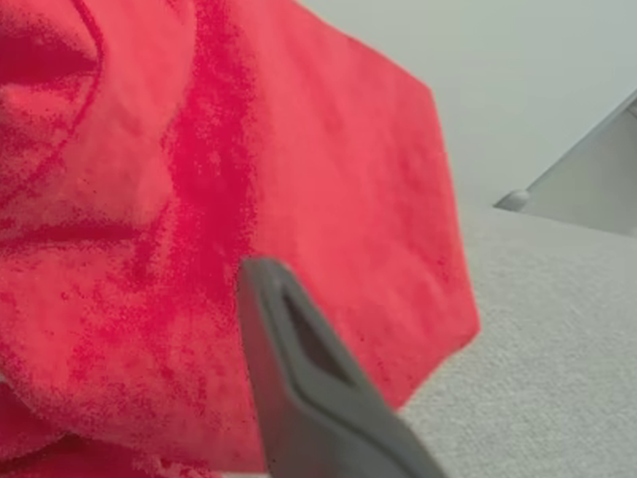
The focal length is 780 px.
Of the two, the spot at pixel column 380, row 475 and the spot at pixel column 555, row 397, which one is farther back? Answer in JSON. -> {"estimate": "spot at pixel column 555, row 397"}
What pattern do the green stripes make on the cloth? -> The cloth has no green stripes; it is a plain pinkish-red.
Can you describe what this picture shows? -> A bright pinkish-red cloth lies partly bunched up on a light grey textured surface, with a grey gripper finger in front of it and a pale wall behind.
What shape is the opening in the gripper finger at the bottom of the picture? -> It is a narrow, elongated triangle.
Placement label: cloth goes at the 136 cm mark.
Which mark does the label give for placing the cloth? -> The label gives the 136 cm mark.
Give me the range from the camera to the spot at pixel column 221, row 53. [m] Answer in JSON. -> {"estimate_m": 0.145}
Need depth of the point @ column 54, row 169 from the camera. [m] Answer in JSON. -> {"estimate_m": 0.110}
